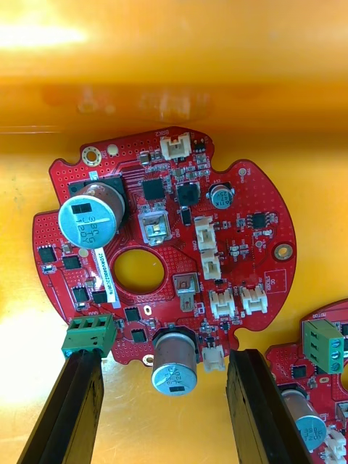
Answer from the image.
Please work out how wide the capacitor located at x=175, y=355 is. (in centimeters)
My estimate is 1.6 cm.
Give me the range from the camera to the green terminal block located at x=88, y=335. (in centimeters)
It's 10.3 cm away.
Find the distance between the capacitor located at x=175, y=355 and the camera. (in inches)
Around 4.0 in.
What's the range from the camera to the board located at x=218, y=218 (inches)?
The camera is 4.0 in from the board located at x=218, y=218.
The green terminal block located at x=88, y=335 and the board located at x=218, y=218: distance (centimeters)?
Best guess: 6.3 cm.
